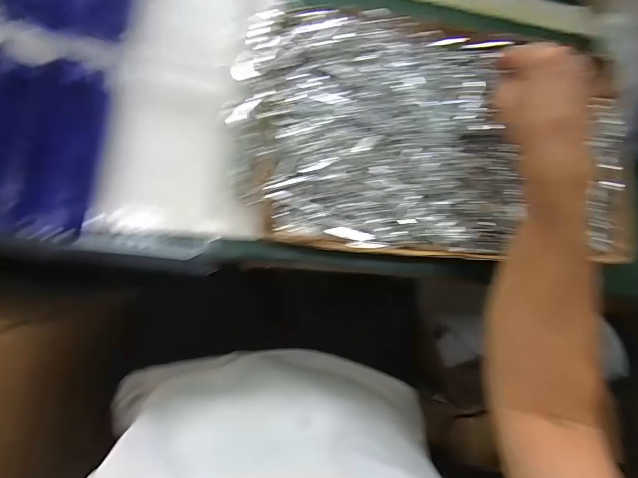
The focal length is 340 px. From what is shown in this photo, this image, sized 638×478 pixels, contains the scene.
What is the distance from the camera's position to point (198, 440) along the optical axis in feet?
1.070

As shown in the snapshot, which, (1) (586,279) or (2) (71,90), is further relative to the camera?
(2) (71,90)

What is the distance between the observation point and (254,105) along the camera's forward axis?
1.159 ft

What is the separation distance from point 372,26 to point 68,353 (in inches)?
22.00

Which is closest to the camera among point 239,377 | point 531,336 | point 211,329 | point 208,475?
point 208,475

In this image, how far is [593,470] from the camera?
0.283 meters

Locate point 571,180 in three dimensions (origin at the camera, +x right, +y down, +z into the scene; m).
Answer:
(0.215, -0.050, 0.292)

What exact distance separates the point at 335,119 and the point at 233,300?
0.296m

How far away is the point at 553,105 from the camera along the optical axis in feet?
0.966

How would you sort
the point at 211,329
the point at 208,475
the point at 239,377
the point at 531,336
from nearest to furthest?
the point at 208,475 < the point at 531,336 < the point at 239,377 < the point at 211,329

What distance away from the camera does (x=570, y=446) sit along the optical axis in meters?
0.297

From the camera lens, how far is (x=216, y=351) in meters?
0.490

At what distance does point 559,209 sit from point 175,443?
413mm

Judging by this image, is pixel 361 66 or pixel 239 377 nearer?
pixel 361 66

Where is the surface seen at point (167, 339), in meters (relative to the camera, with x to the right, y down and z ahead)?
(-0.218, 0.144, 0.491)

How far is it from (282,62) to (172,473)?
1.326 feet

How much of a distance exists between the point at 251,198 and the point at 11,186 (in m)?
0.224

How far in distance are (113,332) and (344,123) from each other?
1.485 ft

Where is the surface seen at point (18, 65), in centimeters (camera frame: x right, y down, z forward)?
(-29.3, -16.9, 33.4)

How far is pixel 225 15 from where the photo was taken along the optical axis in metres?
0.378

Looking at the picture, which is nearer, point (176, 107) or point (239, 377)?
point (176, 107)

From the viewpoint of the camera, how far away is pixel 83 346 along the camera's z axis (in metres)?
0.476

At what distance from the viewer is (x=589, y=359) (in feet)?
0.964
